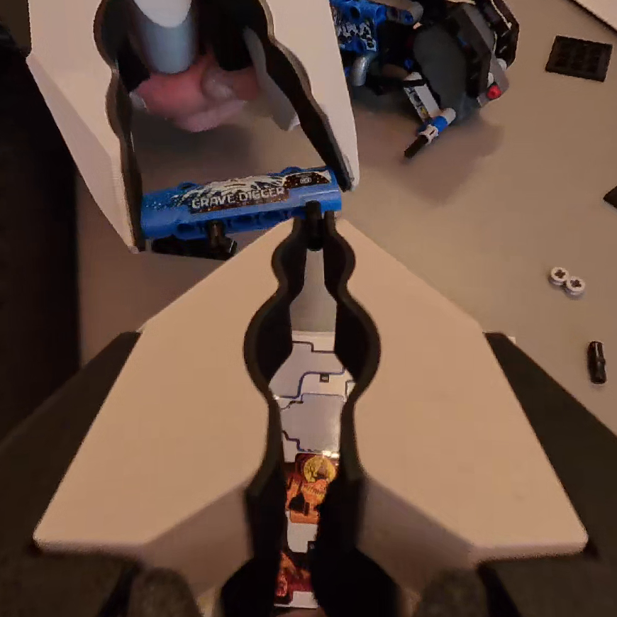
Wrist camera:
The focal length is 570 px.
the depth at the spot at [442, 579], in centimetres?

6.1 cm

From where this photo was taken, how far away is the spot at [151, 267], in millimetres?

263 mm

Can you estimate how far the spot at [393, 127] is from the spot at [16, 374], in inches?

8.5 in

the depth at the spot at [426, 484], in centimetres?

7.1 cm

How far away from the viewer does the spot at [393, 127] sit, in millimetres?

301 mm

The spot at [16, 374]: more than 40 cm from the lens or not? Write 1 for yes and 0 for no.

0

